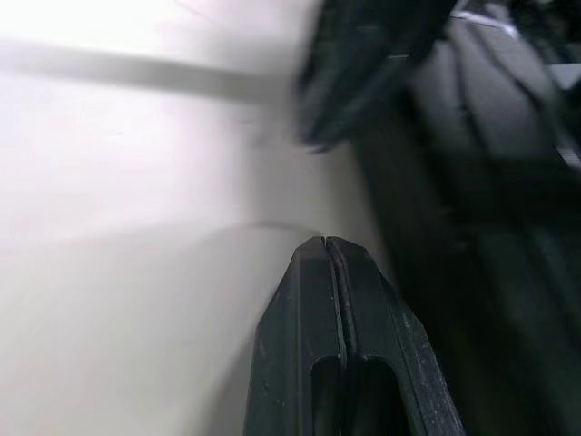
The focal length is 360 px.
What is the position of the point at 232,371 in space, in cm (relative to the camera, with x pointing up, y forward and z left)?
(-3.5, 8.2, 1.3)

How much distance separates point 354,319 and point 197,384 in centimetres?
4.1

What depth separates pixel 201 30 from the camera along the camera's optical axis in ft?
0.481

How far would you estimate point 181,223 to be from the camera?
100 millimetres

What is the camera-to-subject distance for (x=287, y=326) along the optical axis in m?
0.064

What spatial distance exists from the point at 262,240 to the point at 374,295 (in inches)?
1.69

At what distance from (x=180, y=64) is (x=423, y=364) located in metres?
0.128

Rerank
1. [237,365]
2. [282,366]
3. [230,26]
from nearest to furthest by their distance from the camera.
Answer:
[282,366]
[237,365]
[230,26]

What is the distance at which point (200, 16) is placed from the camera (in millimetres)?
151

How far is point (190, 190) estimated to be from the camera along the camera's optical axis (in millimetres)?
106

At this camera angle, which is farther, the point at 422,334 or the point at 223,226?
the point at 223,226

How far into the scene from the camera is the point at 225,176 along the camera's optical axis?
11.1 cm

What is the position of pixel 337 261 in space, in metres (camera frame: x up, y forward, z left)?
(-0.009, 0.075, -0.010)

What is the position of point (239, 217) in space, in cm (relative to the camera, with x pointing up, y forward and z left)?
(0.1, 10.5, 1.5)

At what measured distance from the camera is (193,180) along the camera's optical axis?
0.354 feet

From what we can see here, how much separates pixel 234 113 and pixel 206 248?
0.053 meters

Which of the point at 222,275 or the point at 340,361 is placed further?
the point at 222,275

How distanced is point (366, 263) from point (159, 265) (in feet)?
0.173

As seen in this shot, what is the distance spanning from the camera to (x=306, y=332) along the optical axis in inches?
2.39

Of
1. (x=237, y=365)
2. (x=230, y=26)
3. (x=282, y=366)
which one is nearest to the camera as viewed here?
(x=282, y=366)

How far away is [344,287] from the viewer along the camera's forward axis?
0.069 m

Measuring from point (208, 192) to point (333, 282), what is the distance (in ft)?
0.176
